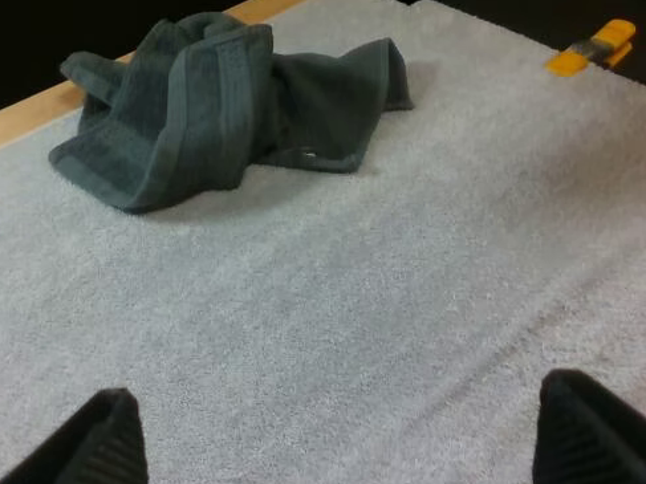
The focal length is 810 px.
* **distance camera to pixel <341, 239>:** 59.3 cm
* **farthest of pixel <202, 31> and pixel <357, 350>:** pixel <202, 31>
* **range to pixel <77, 436>:** 9.1 cm
* **Euclidean distance pixel <202, 31> to pixel <641, 284>:** 39.8 cm
